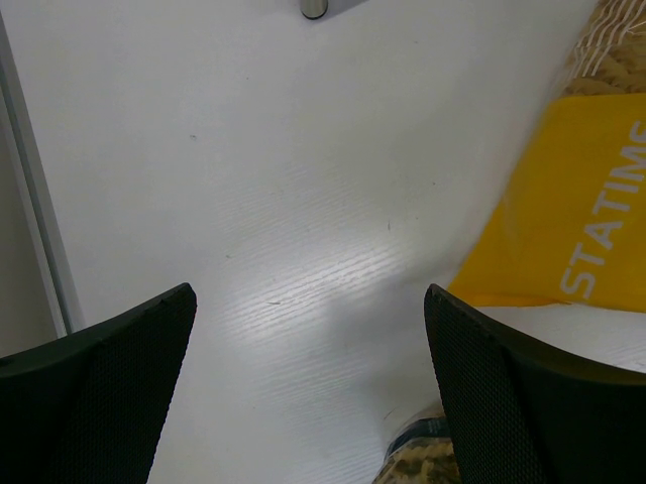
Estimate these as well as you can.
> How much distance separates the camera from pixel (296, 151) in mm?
346 millimetres
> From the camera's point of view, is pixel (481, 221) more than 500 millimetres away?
no
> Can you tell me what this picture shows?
Two dark gripper fingers reach over a pale, smooth surface with a yellow-labelled package at the right, another partly hidden package at the bottom, and a short metallic cylinder at the top edge.
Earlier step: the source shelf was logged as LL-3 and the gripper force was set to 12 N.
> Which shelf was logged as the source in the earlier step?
The source shelf was logged as LL-3.
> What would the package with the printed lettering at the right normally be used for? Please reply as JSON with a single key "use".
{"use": "holding and protecting the product inside it"}
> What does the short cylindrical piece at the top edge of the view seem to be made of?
Shiny metal
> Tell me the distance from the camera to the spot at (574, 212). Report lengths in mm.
251 millimetres
